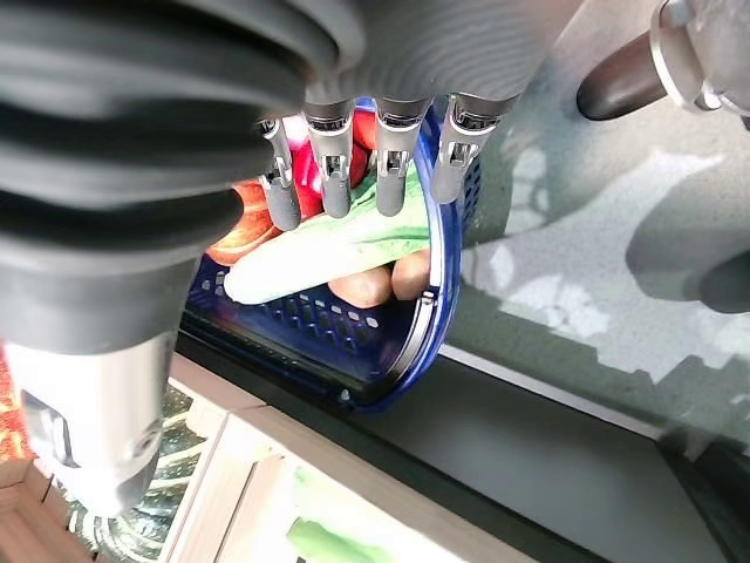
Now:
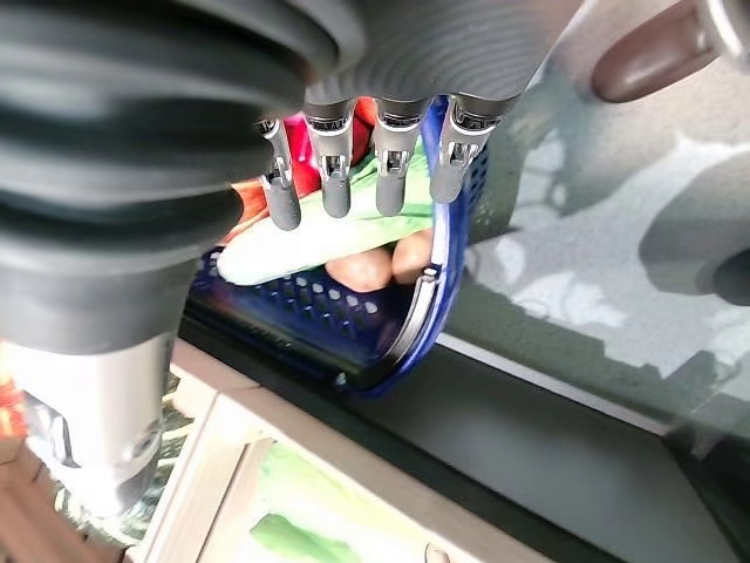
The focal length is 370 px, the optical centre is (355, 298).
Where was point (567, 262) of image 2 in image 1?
[560, 271]
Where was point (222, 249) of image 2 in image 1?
[228, 269]
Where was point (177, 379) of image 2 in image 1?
[189, 400]
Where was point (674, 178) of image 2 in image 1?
[658, 192]
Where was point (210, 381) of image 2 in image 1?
[220, 402]
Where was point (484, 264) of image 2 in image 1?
[479, 272]
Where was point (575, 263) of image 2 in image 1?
[568, 273]
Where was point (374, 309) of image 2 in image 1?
[375, 324]
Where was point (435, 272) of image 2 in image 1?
[433, 295]
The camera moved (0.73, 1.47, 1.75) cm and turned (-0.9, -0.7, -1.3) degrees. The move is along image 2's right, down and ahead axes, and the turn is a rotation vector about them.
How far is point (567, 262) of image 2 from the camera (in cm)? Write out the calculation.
Match in image 1: (560, 271)
Lens distortion: small
Without the rotation = (560, 271) rotated by (0.9, 0.7, 1.3) degrees = (567, 270)
Disparity in y = 270 − 262 = 8 px, too small to triangulate
Depth by eye ≈ 64.1 cm
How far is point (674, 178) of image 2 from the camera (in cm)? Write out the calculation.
Match in image 1: (658, 192)
Lens distortion: small
Without the rotation = (658, 192) rotated by (0.9, 0.7, 1.3) degrees = (669, 192)
Disparity in y = 192 − 178 = 14 px
Pixels from centre = 192 − 298 = -106 px
Depth = (focal length × move down − pixels from centre × move ahead) / disparity = (370 × 1.47 − (-106) × 1.75) / 14 = (543.9 − (-185.5)) / 14 = 729.4 / 14 = 52.1 cm
